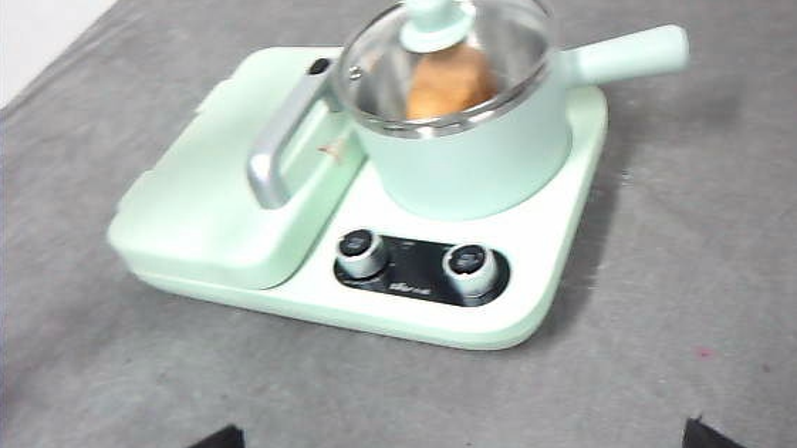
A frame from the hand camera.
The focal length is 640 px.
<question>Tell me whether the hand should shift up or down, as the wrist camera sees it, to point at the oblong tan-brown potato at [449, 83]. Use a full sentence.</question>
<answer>In this camera frame, the fingers aim at the oblong tan-brown potato at [449, 83] once they move up.</answer>
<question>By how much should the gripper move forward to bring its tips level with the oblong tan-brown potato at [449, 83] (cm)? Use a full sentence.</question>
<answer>The approach-axis offset between the TCP and the oblong tan-brown potato at [449, 83] is 34.6 cm.</answer>
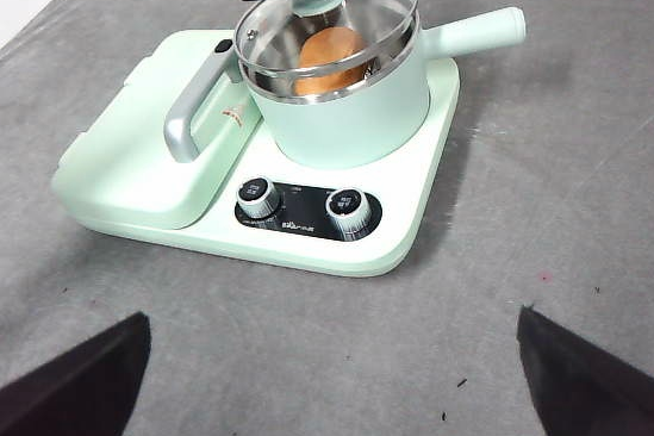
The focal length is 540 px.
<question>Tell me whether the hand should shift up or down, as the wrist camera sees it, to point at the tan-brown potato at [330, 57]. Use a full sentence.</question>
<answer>In this camera frame, the fingers aim at the tan-brown potato at [330, 57] once they move up.</answer>
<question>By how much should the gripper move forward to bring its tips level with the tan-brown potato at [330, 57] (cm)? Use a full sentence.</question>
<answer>The approach-axis offset between the TCP and the tan-brown potato at [330, 57] is 33.9 cm.</answer>
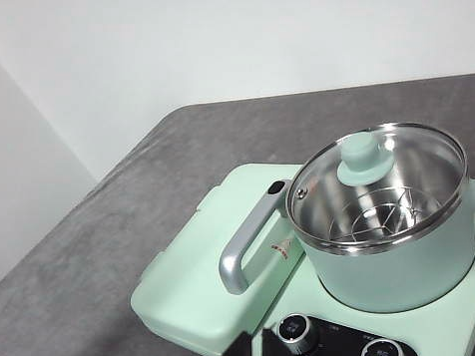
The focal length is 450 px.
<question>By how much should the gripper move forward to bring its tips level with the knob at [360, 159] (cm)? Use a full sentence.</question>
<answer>The approach-axis offset between the TCP and the knob at [360, 159] is 26.2 cm.</answer>
